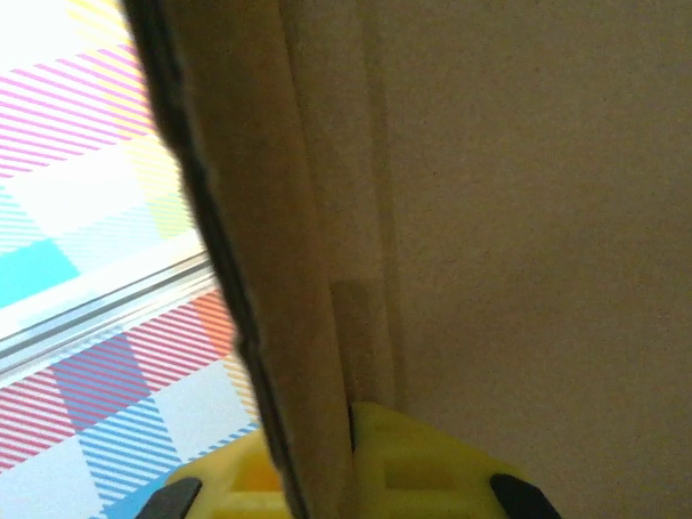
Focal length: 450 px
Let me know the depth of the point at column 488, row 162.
About 11.0 cm.
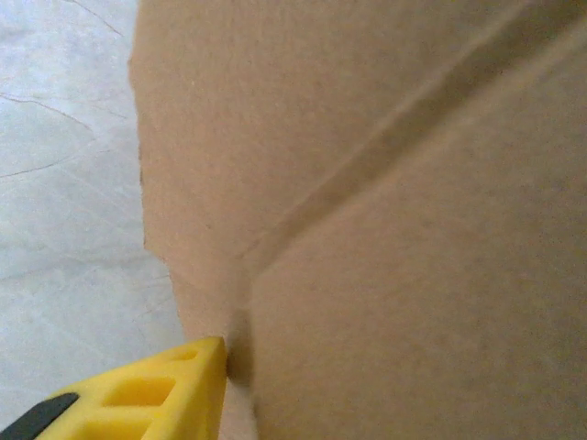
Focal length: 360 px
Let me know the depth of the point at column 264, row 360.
About 7.8 cm.
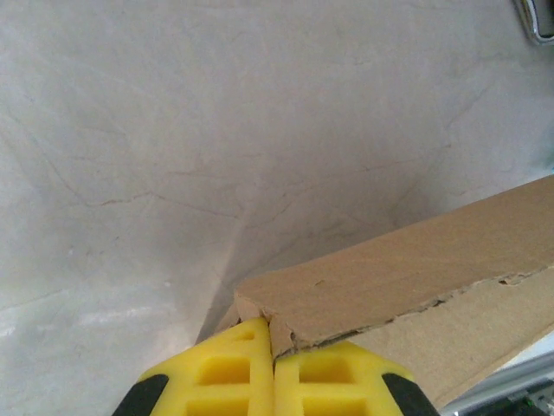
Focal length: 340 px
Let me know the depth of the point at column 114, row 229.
About 20.1 cm.
